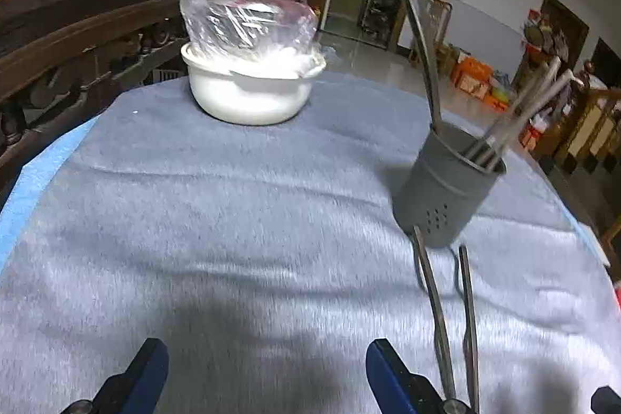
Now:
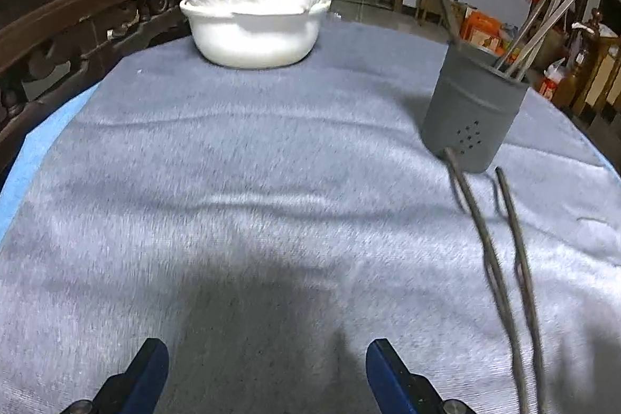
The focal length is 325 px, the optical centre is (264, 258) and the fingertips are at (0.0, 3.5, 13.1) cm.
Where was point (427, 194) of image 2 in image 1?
[391, 271]
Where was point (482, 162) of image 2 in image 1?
[447, 238]
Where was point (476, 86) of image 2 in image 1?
[449, 173]
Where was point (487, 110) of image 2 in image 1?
[456, 196]
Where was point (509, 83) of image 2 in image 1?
[480, 172]
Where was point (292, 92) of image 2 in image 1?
[278, 155]
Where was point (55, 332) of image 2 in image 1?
[51, 375]
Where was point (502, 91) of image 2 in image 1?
[472, 179]
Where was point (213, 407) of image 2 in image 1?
out of view
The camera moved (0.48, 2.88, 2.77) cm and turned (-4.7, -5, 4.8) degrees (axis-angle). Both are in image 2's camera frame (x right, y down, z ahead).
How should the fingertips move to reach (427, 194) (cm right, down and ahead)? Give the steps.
In image 1: (391, 271)
Lens distortion: too large to triangulate
Depth by eye ≈ 21.9 cm
Right of the camera ≈ 12.2 cm
Down from the camera ≈ -4.8 cm
From the fingertips = (right, down, depth) − fingertips = (12.2, -4.8, 21.9) − (0.0, 3.5, 13.1) = (12.2, -8.3, 8.8) cm
Between the fingers? no
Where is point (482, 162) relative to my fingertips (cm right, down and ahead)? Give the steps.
In image 1: (447, 238)
Lens distortion: too large to triangulate
Depth by eye ≈ 22.5 cm
Right of the camera ≈ 18.7 cm
Down from the camera ≈ -8.3 cm
From the fingertips = (right, down, depth) − fingertips = (18.7, -8.3, 22.5) − (0.0, 3.5, 13.1) = (18.7, -11.8, 9.4) cm
Between the fingers? no
